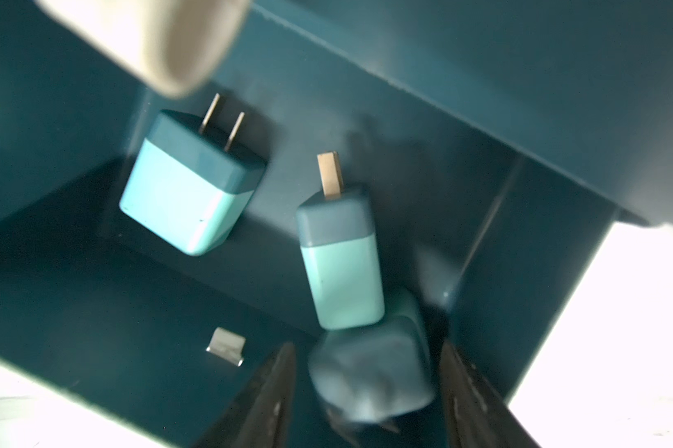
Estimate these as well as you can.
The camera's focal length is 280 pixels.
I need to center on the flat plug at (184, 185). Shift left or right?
Left
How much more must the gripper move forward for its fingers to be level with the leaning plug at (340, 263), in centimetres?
2.4 cm
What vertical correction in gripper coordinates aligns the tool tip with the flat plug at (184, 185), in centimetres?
3.7 cm up
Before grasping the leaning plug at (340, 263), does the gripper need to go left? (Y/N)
Y
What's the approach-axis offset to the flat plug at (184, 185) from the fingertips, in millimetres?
54 mm
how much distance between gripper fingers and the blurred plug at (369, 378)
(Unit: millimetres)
17 mm
